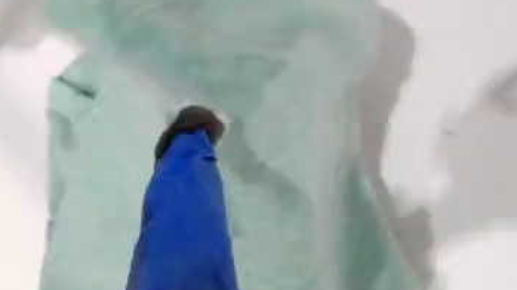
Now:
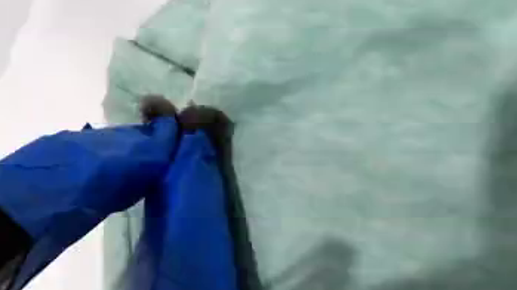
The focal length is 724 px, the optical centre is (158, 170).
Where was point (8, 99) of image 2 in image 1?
out of view
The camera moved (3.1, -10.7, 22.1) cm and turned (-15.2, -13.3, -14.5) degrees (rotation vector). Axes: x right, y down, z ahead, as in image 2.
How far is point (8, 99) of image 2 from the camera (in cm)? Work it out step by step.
Same point in image 1: out of view, so can't triangulate
Depth by eye ≈ 24.2 cm
